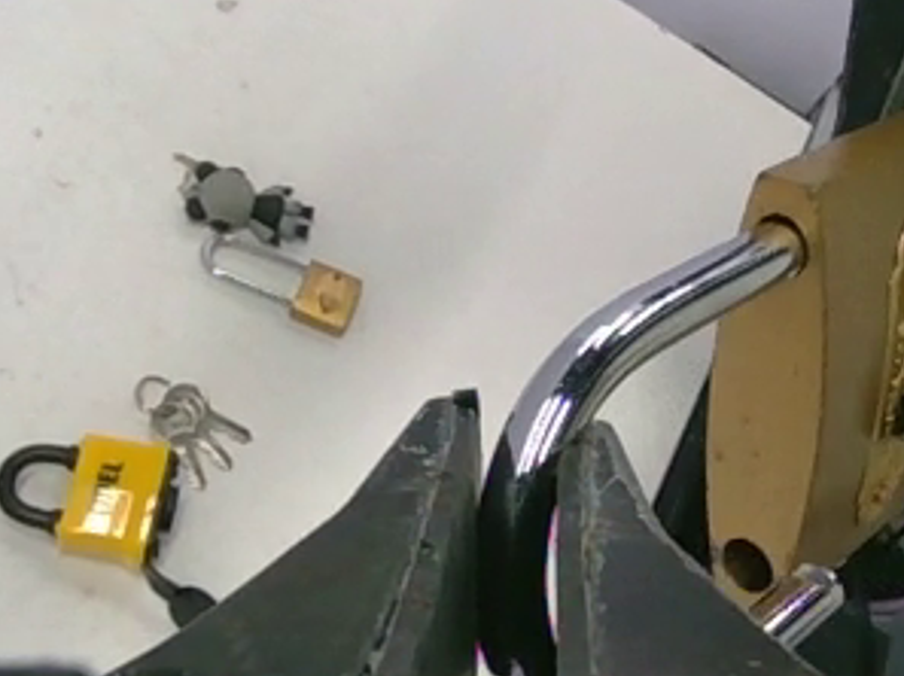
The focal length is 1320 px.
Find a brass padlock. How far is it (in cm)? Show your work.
Pixel: (324, 302)
Edge pixels: (201, 256), (357, 308)
Size in pixels = √((357 - 201)² + (308 - 256)²) = 164 px
True size ≈ 7.5 cm
Depth = focal length × true size / size in pixels = 1320 × 7.5 / 164 = 60.4 cm
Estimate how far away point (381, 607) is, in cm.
8.9
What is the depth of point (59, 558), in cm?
51.3
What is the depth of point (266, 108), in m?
0.666
